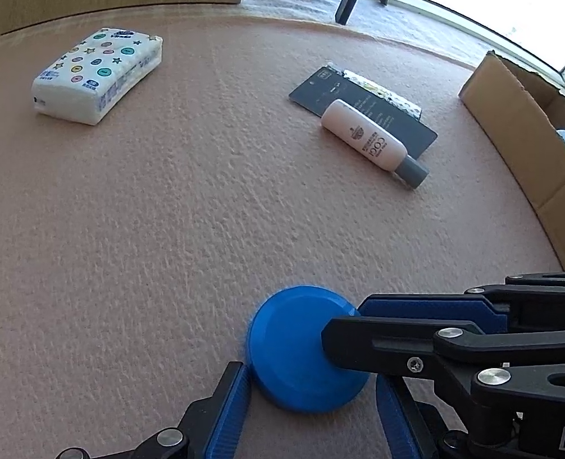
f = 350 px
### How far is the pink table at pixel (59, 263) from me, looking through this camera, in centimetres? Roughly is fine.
13 cm.

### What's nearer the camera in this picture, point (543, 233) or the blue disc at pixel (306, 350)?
The blue disc at pixel (306, 350).

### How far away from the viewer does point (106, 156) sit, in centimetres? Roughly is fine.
16 cm.

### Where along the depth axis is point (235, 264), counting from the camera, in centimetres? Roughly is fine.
15 cm.

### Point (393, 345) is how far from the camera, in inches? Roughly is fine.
4 in.

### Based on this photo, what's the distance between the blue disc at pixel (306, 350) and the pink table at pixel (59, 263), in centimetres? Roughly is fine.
11 cm.

